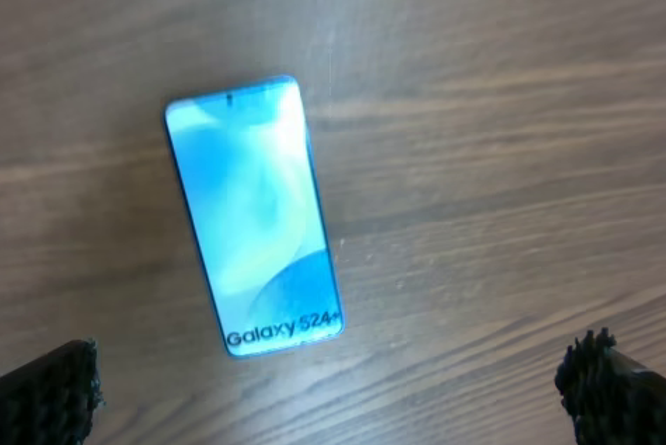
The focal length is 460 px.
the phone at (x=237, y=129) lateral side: left
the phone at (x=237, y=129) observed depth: 24.8 cm
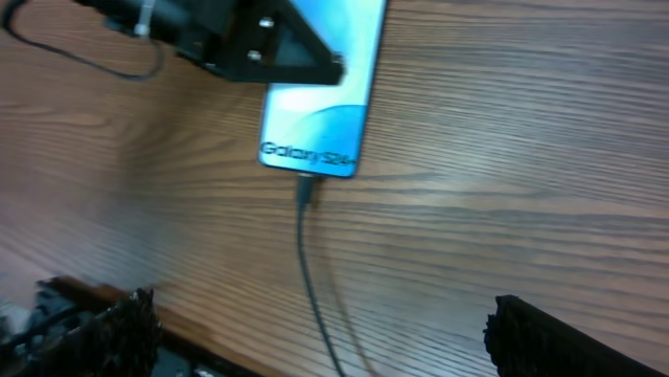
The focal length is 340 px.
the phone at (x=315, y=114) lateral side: left
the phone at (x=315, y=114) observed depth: 26.0 cm
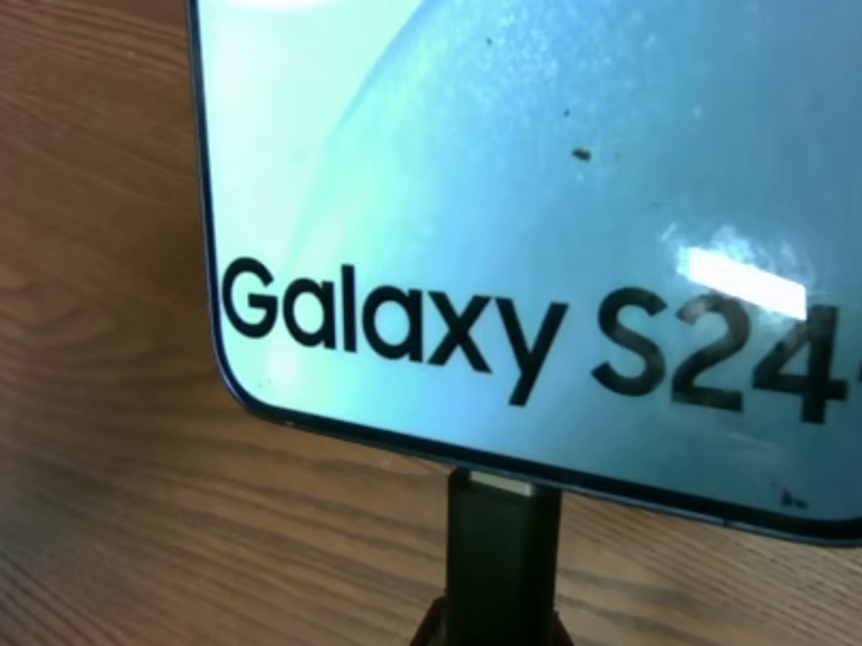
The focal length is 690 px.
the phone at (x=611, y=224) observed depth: 5.6 cm
